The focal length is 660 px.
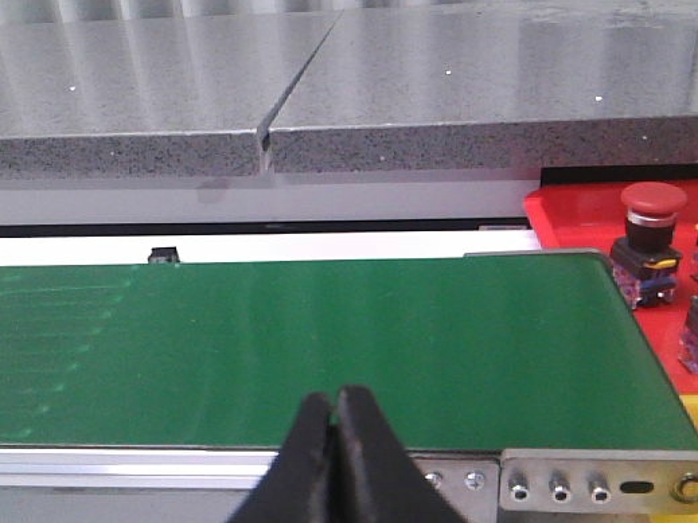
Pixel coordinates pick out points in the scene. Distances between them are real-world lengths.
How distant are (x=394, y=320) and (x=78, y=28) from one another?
0.93 m

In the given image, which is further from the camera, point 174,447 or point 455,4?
point 455,4

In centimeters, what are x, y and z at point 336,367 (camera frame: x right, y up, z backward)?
(-0.5, -4.7, -29.5)

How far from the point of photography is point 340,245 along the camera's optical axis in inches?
21.56

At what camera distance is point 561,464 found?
0.789 ft

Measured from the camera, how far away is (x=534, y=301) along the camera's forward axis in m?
0.34

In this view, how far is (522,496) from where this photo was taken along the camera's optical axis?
24.9 cm

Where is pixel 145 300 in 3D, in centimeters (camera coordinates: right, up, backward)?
(-10.9, -2.1, -35.4)

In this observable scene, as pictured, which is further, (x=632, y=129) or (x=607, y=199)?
(x=607, y=199)

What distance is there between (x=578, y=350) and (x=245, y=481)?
0.16m

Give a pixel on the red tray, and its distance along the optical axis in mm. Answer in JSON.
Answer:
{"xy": [556, 214], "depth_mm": 540}

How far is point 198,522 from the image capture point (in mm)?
272

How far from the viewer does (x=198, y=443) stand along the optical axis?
25.9 centimetres

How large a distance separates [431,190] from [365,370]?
286mm

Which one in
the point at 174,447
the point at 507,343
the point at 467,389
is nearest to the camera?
the point at 174,447

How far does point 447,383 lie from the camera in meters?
0.28

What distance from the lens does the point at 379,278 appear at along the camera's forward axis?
1.183 ft

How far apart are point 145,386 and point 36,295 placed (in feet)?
0.39
